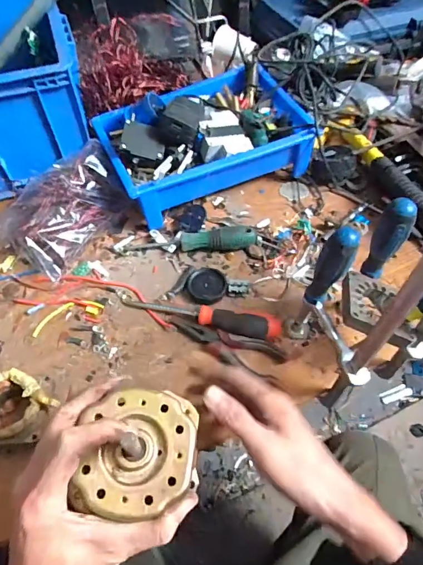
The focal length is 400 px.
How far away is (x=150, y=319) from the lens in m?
0.53

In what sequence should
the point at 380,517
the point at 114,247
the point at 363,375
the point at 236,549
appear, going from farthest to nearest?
the point at 236,549 > the point at 114,247 > the point at 363,375 > the point at 380,517

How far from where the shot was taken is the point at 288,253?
575 mm

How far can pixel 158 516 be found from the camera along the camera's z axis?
0.873 feet

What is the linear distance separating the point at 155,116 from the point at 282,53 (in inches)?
10.80

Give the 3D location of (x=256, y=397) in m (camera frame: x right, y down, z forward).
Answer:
(0.039, 0.100, 0.346)

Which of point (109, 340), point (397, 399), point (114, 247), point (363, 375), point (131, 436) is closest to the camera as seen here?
point (131, 436)

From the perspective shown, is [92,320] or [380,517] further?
[92,320]

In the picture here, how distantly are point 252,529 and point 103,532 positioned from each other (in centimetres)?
86.7

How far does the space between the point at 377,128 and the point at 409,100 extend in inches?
3.16

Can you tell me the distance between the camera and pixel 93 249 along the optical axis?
1.958 ft

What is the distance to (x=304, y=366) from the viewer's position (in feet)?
1.59

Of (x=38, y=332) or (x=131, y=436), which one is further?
(x=38, y=332)

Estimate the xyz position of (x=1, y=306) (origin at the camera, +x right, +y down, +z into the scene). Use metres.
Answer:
(-0.290, 0.033, 0.550)

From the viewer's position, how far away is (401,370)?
49.26 inches

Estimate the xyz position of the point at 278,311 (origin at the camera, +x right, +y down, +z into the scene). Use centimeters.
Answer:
(8.8, 3.9, 52.7)

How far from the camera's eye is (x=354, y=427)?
1.15m

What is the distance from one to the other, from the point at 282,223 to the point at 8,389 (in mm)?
434

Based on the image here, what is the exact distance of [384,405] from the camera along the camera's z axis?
3.869 feet

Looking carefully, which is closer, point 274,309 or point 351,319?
point 351,319

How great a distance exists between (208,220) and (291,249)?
0.14 m

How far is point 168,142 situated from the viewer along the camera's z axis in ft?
1.91

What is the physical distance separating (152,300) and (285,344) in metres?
0.19
